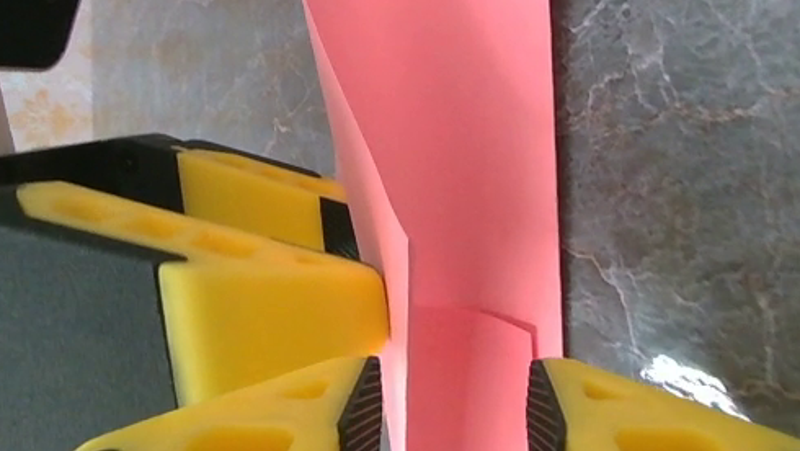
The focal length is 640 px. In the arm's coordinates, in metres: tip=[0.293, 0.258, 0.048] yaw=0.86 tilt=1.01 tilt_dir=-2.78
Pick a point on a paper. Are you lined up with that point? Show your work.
Paper: pixel (448, 85)
Spot straight below the gripper: (603, 342)
Error right in the picture: about -0.040 m
Error up in the picture: about 0.046 m
Picture right, in the arm's axes = (cos(yaw), sin(yaw)) = (cos(0.86), sin(0.86)) = (0.652, 0.758)
Picture up, in the arm's axes = (-sin(yaw), cos(yaw)) = (-0.758, 0.652)
Move = error right * picture right + error up * picture up = -0.040 * (0.652, 0.758) + 0.046 * (-0.758, 0.652) = (-0.061, 0.000) m
Goal = tip + move = (0.293, 0.258) + (-0.061, 0.000) = (0.232, 0.258) m
Length of the move = sqrt((-0.061)^2 + 0.000^2) = 0.061 m
Lined up (within 0.02 m)? 0.061 >= 0.02, so no
